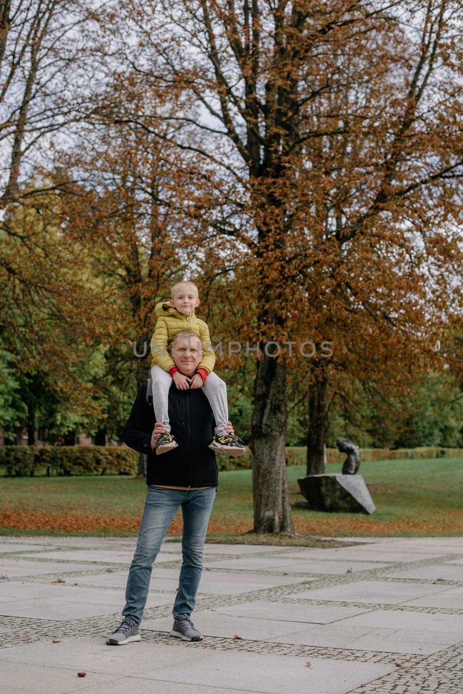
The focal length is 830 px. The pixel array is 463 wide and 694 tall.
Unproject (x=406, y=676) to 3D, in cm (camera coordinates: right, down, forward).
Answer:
(94, 177, 448)

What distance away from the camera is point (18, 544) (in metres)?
12.9

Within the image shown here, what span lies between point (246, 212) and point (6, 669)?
9.80m

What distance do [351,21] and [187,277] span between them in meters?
5.31

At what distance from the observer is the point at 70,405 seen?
18.8 meters

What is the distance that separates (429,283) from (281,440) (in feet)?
12.5

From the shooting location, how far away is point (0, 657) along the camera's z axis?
4.84 meters

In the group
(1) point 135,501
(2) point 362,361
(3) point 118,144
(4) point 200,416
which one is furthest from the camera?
(1) point 135,501

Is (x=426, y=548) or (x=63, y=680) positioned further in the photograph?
(x=426, y=548)

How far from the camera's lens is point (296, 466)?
47594 mm

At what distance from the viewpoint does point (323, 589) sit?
7973 mm

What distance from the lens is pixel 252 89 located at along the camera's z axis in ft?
51.0

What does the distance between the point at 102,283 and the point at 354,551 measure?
2036cm

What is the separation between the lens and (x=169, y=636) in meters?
5.56

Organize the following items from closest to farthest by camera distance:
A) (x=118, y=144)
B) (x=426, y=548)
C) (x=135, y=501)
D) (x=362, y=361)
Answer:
(x=426, y=548) → (x=118, y=144) → (x=362, y=361) → (x=135, y=501)

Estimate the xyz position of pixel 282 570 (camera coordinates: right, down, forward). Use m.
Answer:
(0.60, 2.61, 9.71)

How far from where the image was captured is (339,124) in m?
18.3

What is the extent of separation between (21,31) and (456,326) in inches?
423

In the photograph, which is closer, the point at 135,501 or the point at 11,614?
the point at 11,614

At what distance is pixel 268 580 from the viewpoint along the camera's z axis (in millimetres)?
8742

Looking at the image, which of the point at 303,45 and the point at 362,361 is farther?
the point at 362,361

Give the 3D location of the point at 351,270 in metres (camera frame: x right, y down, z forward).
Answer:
(1.88, -1.19, 13.01)

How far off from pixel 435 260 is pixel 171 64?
6074 mm
